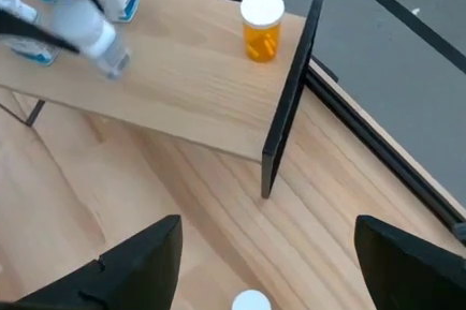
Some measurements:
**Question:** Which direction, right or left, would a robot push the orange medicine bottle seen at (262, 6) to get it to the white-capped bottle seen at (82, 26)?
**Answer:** left

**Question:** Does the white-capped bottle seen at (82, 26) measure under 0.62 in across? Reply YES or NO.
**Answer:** NO.

